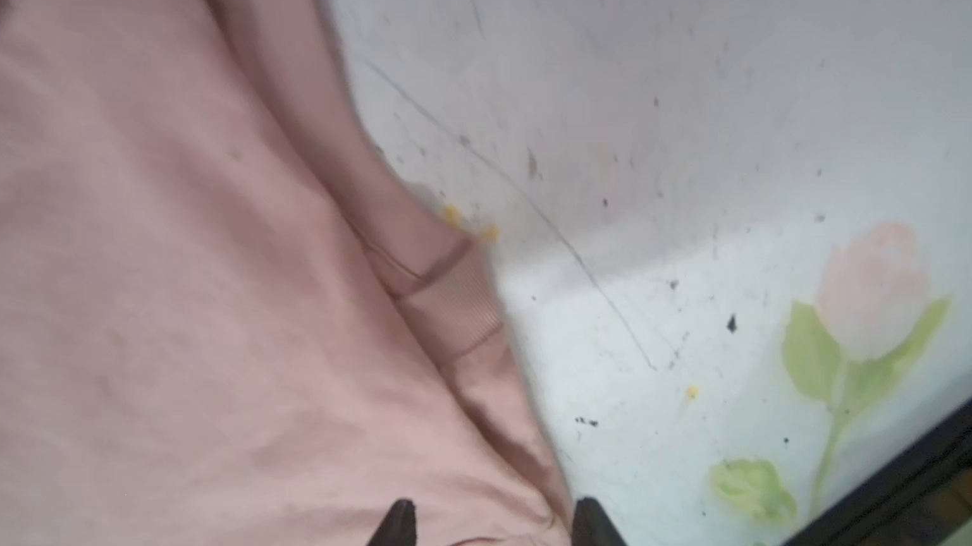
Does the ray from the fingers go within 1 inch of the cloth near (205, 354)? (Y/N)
N
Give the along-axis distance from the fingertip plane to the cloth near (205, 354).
That'd be 5.0 centimeters.
